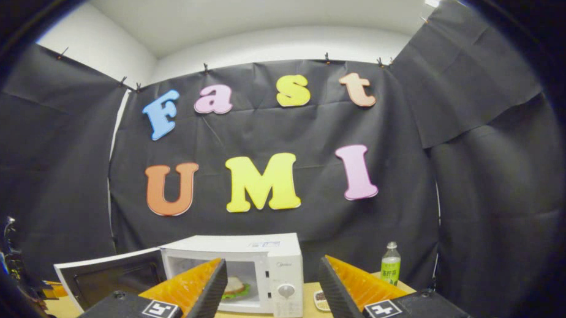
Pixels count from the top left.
The z-distance from the camera to the spot at pixel 387,258 is 17.6 in.
distance from the spot at pixel 272,140 to the spot at pixel 262,46 is roughly 47.3 in
Measured from the camera, the farther of the spot at pixel 217,191 and the spot at pixel 298,38 is the spot at pixel 298,38.
The spot at pixel 382,133 is at a depth of 35.6 in.
In this image, the depth of the spot at pixel 262,46 is roughly 58.7 in.
